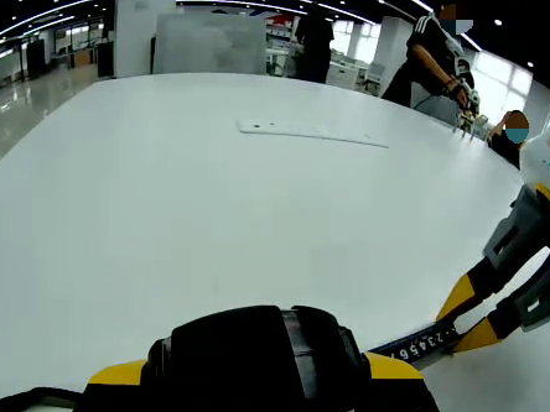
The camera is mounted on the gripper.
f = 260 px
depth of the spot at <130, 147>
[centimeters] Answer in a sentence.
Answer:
The z-distance from the camera to the spot at <130, 147> is 32.1 centimeters.
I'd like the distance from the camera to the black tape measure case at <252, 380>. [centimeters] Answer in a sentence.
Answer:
The black tape measure case at <252, 380> appears at a camera distance of 6.2 centimeters.
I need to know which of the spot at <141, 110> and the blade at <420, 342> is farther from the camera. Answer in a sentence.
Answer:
Depth comparison of the spot at <141, 110> and the blade at <420, 342>: the farther is the spot at <141, 110>.
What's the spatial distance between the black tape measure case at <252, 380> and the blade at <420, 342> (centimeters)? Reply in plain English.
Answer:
Straight-line distance, the black tape measure case at <252, 380> to the blade at <420, 342>: 14.7 centimeters.
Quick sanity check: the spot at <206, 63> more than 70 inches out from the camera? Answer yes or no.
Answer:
No.
